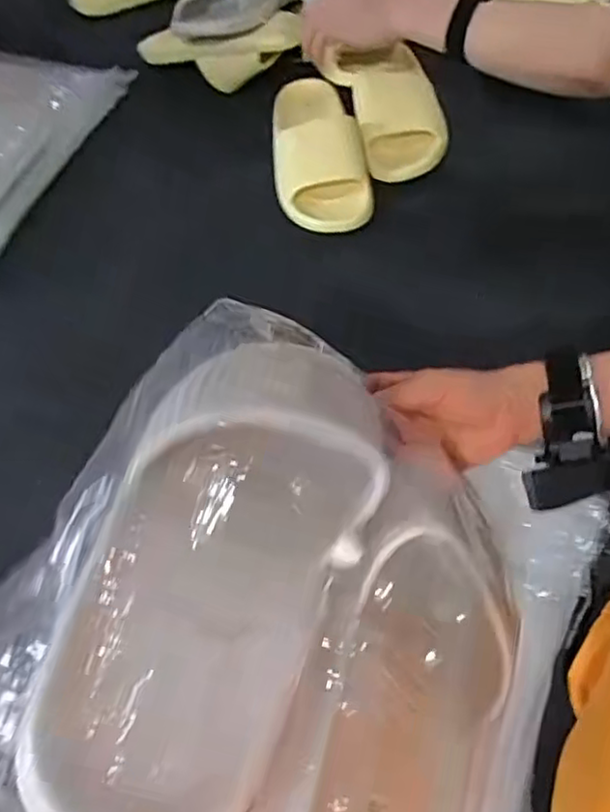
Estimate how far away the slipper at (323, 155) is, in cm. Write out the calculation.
Edges: (305, 78), (331, 234)
True span parallel to the image plane ≈ 18.9 cm
Span in the image = √((331 − 305)² + (234 − 78)²) = 158 px
Focal length ≈ 670 px
Depth = focal length × true span ÷ span in the image = 670 × 18.9 ÷ 158 = 80.1 cm
